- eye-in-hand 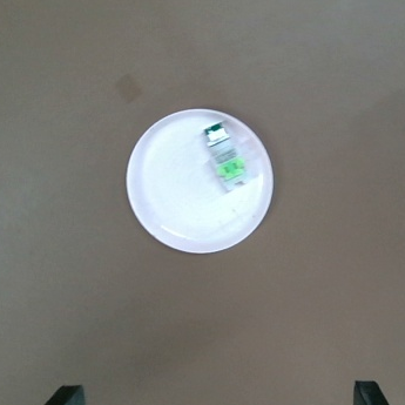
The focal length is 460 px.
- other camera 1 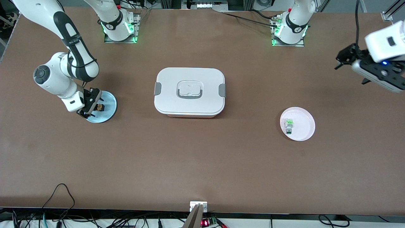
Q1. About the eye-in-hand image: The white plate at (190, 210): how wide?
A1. The white plate at (190, 210): about 188 mm.

